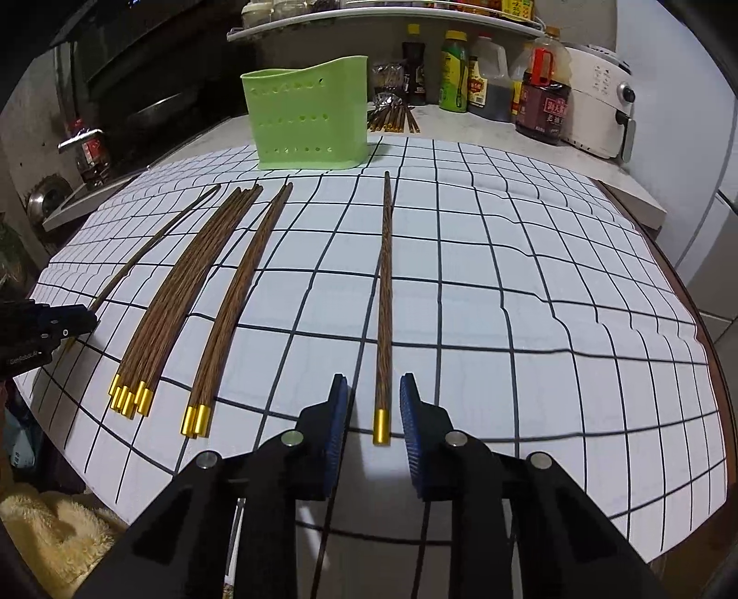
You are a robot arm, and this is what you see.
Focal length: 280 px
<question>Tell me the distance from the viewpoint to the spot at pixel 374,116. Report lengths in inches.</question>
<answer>Around 18.7in.</answer>
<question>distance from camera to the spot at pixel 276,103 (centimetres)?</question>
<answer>Around 24.0cm.</answer>
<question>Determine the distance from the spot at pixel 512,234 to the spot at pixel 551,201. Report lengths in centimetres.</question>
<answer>Around 11.6cm.</answer>
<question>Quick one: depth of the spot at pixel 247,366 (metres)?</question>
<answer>Around 0.141m.</answer>
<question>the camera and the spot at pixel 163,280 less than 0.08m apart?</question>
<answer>No.</answer>
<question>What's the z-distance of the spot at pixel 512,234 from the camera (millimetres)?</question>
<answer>Around 210mm.</answer>
